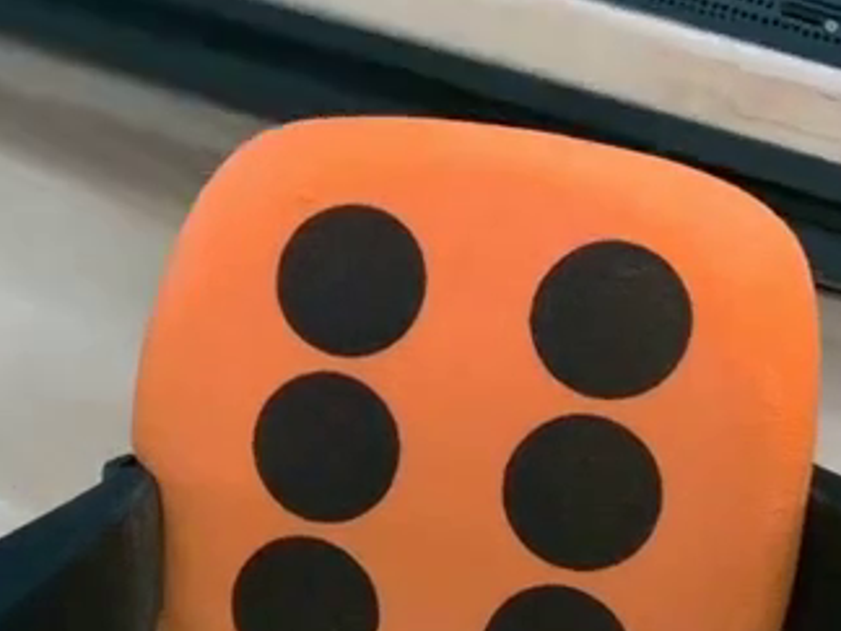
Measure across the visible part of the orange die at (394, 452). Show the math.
Physical span ~ 7.7 cm
Endpoints: (136, 410), (799, 520)
Span in the image = sqrt((799 - 136)**2 + (520 - 410)**2) = 672 px
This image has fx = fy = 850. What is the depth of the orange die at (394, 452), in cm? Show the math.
Distance = focal length * physical span / span in the image = 850 * 7.7 / 672 = 9.7 cm
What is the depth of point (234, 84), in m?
0.15
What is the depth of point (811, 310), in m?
0.09
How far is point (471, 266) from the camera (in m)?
0.10
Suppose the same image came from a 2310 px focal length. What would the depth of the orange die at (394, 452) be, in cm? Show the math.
Distance = focal length * physical span / span in the image = 2310 * 7.7 / 672 = 26.5 cm
